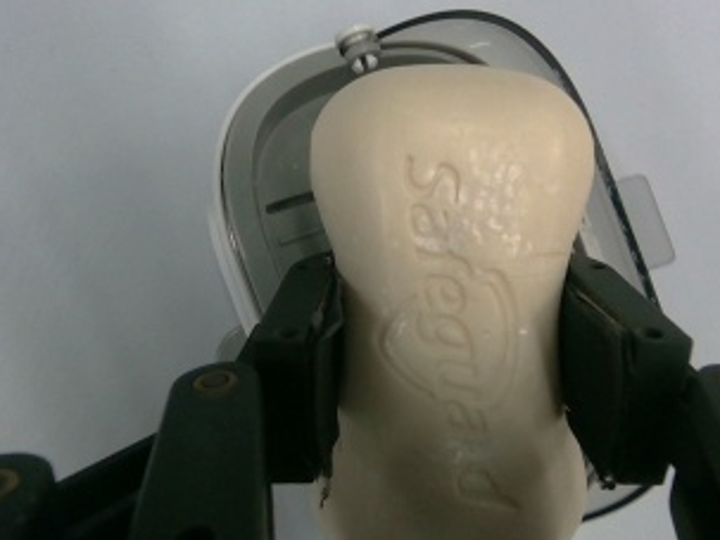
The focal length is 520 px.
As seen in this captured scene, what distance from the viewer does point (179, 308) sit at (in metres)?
0.161

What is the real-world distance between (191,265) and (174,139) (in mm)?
39

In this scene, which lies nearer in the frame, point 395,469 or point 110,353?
point 395,469

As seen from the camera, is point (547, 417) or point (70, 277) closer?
point (547, 417)

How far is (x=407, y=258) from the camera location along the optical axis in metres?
0.079

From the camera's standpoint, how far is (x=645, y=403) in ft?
0.225

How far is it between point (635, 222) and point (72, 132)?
0.609 ft

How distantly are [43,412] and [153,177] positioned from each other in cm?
7.6

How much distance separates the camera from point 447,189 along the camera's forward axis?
7.7 centimetres

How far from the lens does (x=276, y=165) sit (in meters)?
0.108

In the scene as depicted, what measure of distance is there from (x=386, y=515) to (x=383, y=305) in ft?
0.114

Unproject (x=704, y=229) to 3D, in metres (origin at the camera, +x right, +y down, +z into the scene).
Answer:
(0.126, -0.015, 0.178)

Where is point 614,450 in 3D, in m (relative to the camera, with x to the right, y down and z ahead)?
(0.037, 0.026, 0.071)

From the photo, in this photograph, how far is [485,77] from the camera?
0.082 meters

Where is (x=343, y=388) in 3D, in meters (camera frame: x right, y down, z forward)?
(-0.003, 0.020, 0.088)

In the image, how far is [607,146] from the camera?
6.90 inches

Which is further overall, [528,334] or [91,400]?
[91,400]

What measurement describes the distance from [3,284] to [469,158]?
14.6 centimetres

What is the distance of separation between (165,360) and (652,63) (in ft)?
0.636

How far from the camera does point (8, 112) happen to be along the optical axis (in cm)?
15.8

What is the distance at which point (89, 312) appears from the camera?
0.159m
